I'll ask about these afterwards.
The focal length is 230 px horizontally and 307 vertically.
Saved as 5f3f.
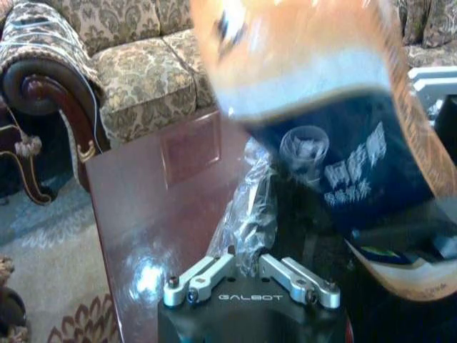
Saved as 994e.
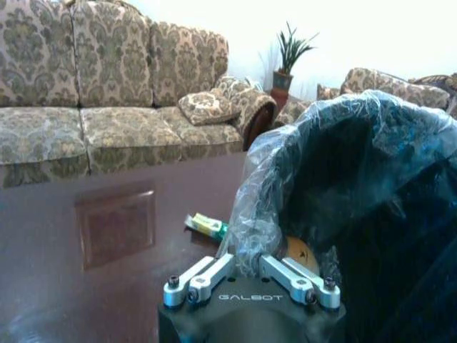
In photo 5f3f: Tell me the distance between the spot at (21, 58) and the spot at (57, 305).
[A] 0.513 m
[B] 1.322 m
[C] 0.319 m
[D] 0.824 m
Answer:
D
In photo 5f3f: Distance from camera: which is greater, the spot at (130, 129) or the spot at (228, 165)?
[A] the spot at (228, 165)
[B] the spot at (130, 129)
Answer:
B
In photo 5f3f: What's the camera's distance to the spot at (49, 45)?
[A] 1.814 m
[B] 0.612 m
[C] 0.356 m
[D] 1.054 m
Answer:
D
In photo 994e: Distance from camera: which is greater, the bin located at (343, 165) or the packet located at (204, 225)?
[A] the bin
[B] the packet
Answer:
B
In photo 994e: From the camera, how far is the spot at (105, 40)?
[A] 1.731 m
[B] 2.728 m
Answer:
A
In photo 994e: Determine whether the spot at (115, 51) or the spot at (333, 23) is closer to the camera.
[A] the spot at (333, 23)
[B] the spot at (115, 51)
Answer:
B
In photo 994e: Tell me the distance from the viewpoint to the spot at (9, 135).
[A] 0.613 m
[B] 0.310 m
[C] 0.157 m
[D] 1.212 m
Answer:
D
